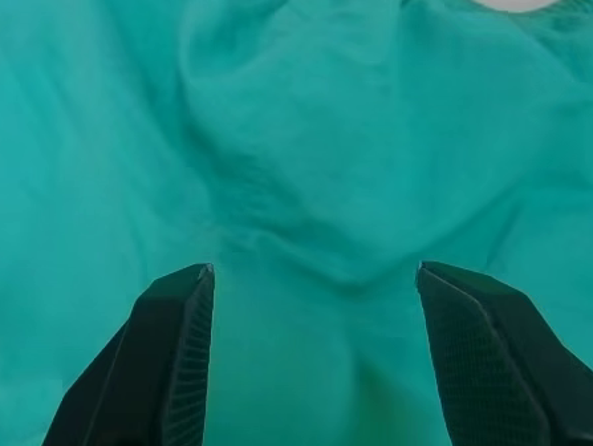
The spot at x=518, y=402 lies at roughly 66 millimetres from the camera.
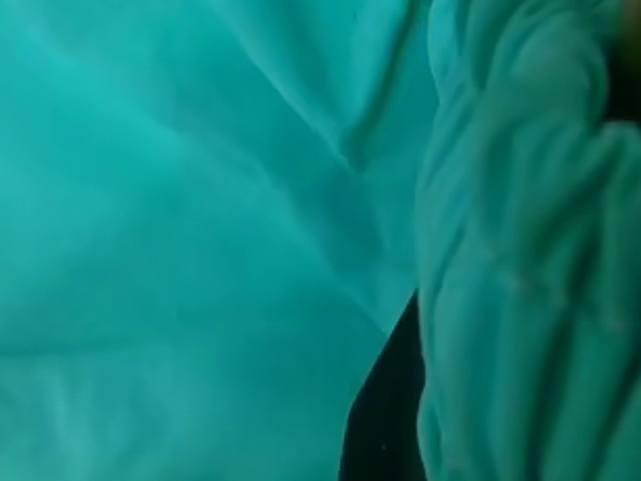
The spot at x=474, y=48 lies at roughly 63 millimetres from the camera.
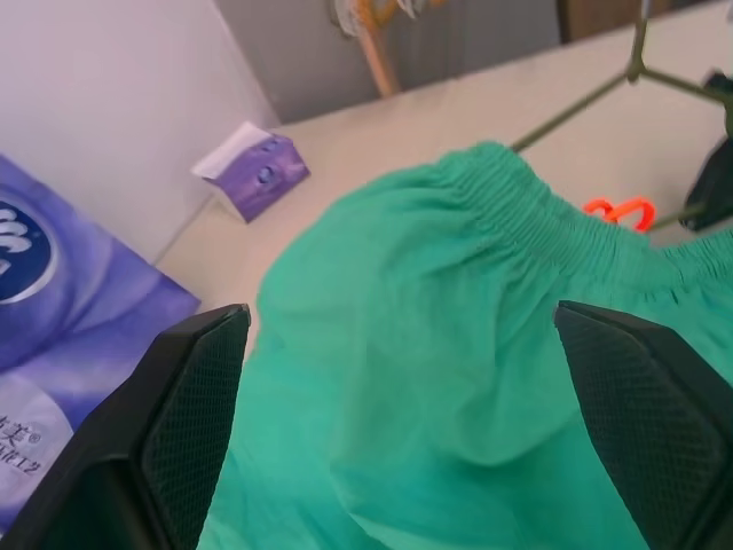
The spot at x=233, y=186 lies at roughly 554 millimetres from the camera.
